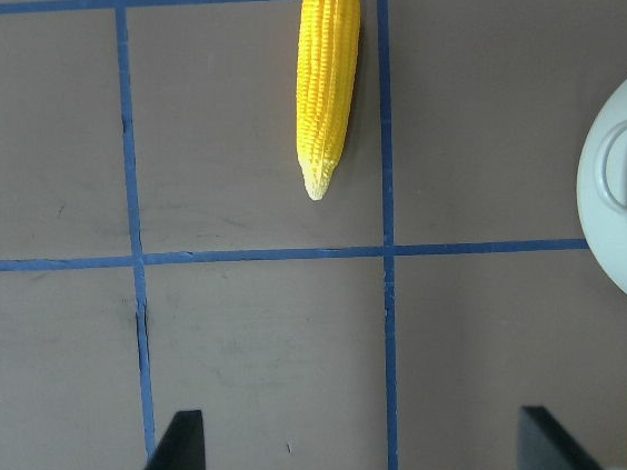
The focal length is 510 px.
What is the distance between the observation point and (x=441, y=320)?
49.3 centimetres

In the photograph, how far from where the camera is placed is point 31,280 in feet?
1.636

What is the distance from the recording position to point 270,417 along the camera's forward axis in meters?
0.507

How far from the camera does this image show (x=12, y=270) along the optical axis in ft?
1.635

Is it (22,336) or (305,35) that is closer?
(305,35)

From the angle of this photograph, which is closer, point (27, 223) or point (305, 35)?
point (305, 35)

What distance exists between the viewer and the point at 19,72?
477mm

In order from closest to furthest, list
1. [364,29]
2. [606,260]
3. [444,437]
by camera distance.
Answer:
1. [606,260]
2. [364,29]
3. [444,437]

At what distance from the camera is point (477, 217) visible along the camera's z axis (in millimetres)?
481

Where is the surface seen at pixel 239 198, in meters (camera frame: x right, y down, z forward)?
(-0.070, -0.035, 0.486)

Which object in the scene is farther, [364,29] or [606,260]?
[364,29]

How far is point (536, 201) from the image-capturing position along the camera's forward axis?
1.569 ft

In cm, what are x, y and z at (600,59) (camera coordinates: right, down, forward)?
(26.1, -16.0, 46.3)

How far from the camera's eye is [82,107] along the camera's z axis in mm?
480

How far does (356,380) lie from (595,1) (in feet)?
1.357

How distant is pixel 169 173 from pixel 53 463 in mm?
316

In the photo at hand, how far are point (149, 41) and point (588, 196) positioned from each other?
1.322 feet

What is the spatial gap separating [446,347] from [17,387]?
0.424m

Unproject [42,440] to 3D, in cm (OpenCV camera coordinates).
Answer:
(-27.1, 20.6, 51.7)

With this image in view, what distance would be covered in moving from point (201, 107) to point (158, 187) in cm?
8.5

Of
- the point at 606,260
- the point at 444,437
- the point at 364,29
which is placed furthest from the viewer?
the point at 444,437

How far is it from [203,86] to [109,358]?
27.8 centimetres

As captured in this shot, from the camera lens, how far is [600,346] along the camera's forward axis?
491 mm
